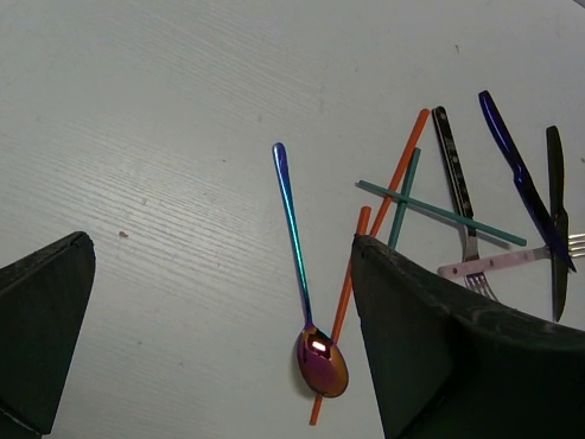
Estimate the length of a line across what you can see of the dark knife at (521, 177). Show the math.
Physical size ≈ 20.5 cm
Edges: (479, 96), (569, 269)
Size in the image = √((569 - 479)² + (269 - 96)²) = 195 px
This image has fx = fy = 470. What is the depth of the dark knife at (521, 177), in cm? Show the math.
Depth = focal length · physical size / size in the image = 470 · 20.5 / 195 = 49.4 cm
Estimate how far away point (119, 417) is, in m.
0.321
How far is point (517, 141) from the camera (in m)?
0.506
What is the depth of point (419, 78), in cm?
47.5
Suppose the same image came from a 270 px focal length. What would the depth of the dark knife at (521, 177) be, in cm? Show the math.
Depth = focal length · physical size / size in the image = 270 · 20.5 / 195 = 28.4 cm
